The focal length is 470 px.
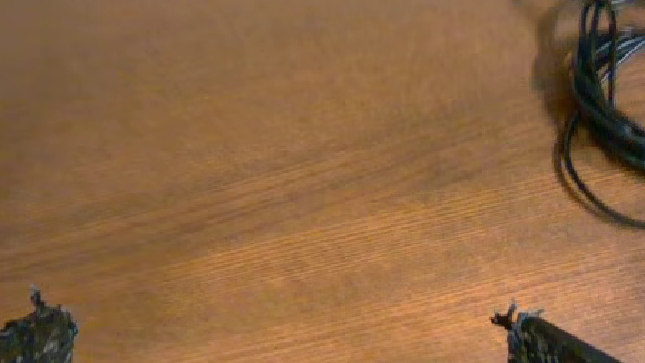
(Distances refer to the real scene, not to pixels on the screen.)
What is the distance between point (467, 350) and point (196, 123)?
7.75 inches

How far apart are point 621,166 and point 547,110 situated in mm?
48

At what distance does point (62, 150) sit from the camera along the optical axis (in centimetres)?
28.4

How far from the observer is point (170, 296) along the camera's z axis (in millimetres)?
241

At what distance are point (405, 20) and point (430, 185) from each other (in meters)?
0.118

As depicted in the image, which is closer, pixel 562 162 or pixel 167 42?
pixel 562 162

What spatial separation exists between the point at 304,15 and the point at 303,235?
0.156 metres

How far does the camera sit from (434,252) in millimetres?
241

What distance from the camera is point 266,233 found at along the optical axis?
25.2cm

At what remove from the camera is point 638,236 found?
0.776ft

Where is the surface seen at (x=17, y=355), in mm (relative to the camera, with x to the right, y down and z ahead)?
(-50, 29, 74)

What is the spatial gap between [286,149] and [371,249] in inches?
3.03

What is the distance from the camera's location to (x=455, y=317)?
0.744 ft

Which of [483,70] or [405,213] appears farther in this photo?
[483,70]

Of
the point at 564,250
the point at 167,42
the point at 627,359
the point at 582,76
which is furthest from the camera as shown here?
the point at 167,42

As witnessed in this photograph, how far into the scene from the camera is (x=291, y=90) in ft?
0.949

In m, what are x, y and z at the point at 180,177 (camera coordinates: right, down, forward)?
(-0.084, -0.002, 0.270)

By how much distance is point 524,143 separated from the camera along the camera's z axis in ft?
0.860

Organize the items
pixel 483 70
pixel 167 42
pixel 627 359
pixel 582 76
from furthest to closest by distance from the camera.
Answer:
pixel 167 42, pixel 483 70, pixel 582 76, pixel 627 359

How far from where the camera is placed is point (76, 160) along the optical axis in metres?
0.280

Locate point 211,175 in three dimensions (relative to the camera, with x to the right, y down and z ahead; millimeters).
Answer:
(-65, -4, 269)

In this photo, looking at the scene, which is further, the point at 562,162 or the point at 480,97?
the point at 480,97

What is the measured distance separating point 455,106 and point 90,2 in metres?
0.276
